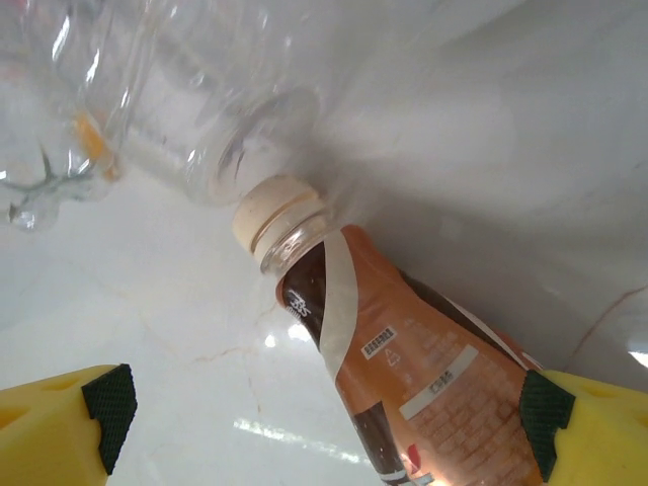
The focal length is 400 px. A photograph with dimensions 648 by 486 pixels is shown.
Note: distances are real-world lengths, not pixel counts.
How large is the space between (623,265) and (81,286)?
0.28 m

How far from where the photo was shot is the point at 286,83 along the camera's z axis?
14.4 cm

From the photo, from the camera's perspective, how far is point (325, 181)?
0.489ft

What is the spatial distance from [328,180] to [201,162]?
62 millimetres

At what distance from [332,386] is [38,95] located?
216mm

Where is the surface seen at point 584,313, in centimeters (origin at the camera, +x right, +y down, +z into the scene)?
(8.1, 2.2, 12.2)

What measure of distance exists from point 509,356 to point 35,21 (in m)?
0.25

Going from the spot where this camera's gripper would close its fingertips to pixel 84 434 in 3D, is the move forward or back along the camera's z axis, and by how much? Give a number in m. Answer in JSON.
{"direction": "back", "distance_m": 0.017}

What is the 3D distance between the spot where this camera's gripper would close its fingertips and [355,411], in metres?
0.03

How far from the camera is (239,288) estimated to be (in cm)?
18.7

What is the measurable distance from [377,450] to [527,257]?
74 millimetres

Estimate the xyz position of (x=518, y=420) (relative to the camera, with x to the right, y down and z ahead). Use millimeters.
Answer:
(48, 44, 97)

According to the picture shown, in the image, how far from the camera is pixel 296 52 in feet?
0.46

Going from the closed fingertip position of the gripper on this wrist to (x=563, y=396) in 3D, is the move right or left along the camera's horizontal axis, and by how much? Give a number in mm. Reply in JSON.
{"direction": "right", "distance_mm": 47}

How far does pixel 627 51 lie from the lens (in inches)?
3.91

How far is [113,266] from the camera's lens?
0.23 metres

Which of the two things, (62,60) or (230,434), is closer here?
(62,60)

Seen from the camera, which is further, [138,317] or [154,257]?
[138,317]

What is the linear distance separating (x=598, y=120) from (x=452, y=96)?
4.0 cm

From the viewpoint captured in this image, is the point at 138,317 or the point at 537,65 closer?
the point at 537,65

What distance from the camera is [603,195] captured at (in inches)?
4.35

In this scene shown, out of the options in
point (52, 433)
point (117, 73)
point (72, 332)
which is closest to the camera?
point (52, 433)

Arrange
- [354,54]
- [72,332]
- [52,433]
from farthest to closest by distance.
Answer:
1. [72,332]
2. [354,54]
3. [52,433]

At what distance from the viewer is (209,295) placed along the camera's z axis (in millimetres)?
198

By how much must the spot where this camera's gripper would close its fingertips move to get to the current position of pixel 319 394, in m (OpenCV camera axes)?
(-0.003, 0.036, 0.089)

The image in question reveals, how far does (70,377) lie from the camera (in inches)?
3.28

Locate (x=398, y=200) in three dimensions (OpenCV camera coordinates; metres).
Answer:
(0.027, -0.015, 0.139)
